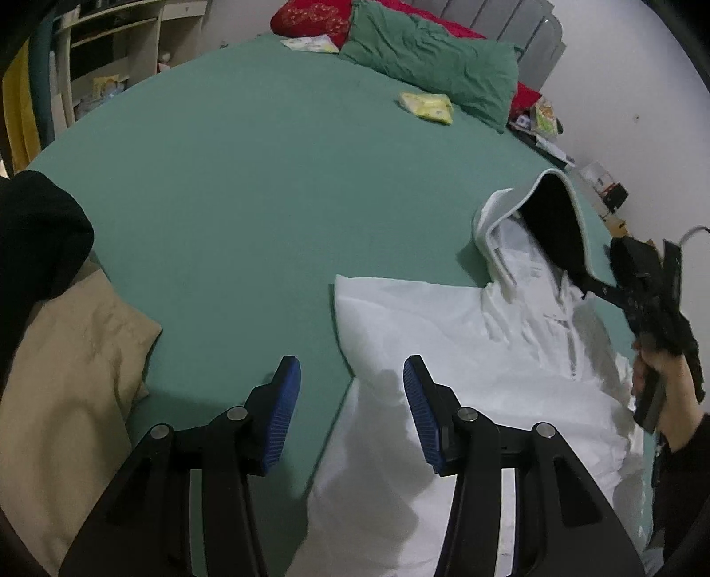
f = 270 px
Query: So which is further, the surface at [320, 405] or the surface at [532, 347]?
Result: The surface at [532, 347].
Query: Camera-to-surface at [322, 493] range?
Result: 0.110 meters.
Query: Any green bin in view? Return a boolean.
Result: False
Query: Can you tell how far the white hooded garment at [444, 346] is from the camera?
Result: 0.171 meters.
